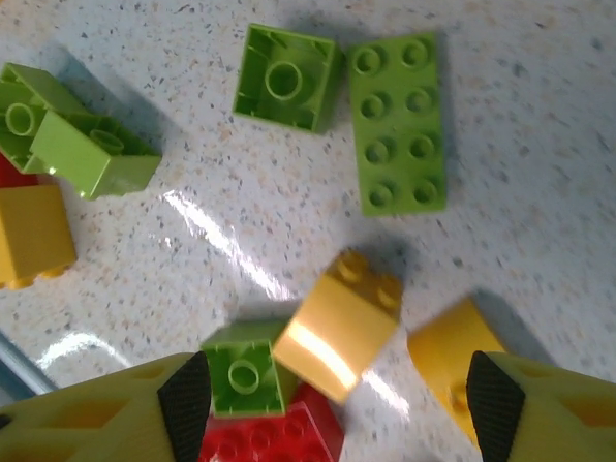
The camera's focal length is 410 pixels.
Prompt: Are you pointing at the tilted yellow plastic brick closely enough that the miss is under 10 mm?
Response: Nope.

Prompt: What advance is still needed to bring the fingertips level with the tilted yellow plastic brick? Reply in plain English.
Response: Counting only the direction the gripper points, the tilted yellow plastic brick is ahead of the jaw tips by 40 mm.

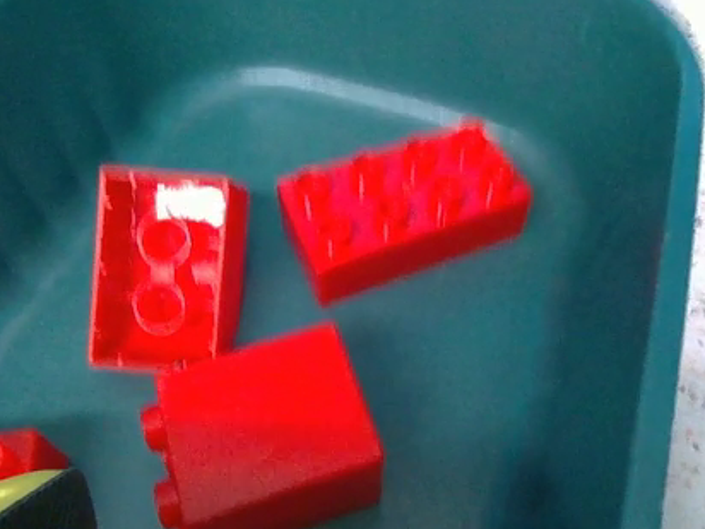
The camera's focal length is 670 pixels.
Prompt: Are you pointing at the teal bin at pixel column 661, row 353 closely enough that the miss is under 28 mm?
Response: Nope.

Prompt: What advance is still needed to bring the fingertips level with the teal bin at pixel column 661, row 353? Reply in plain English.
Response: Counting only the direction the gripper points, the teal bin at pixel column 661, row 353 is ahead of the jaw tips by 26 mm.

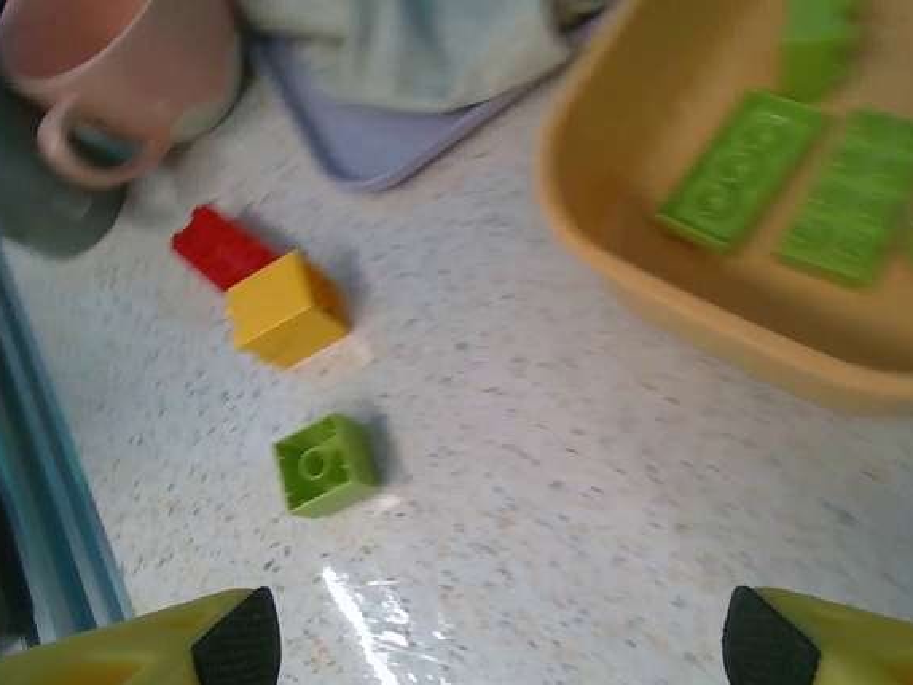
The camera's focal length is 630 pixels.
Prompt: What advance is still needed to bring the fingertips level with the red brick at pixel column 219, row 247? Reply in plain English.
Response: Counting only the direction the gripper points, the red brick at pixel column 219, row 247 is ahead of the jaw tips by 233 mm.

